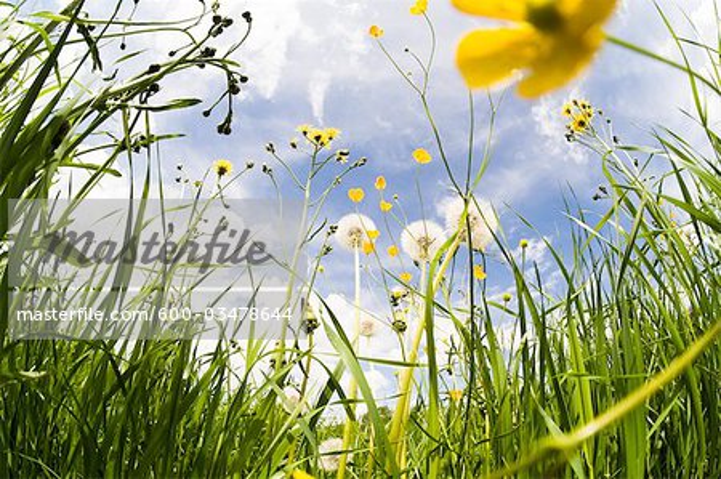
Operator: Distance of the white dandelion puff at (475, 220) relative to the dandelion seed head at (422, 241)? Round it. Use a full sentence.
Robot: In the real scene, the dandelion seed head at (422, 241) and the white dandelion puff at (475, 220) are separated by 5 centimetres, point to point.
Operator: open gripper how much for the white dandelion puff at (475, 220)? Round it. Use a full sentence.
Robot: For the white dandelion puff at (475, 220), the width is 5 centimetres.
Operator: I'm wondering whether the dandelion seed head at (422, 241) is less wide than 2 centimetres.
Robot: Nope
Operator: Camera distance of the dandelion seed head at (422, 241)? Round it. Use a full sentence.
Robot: The dandelion seed head at (422, 241) sits 95 centimetres from the camera.
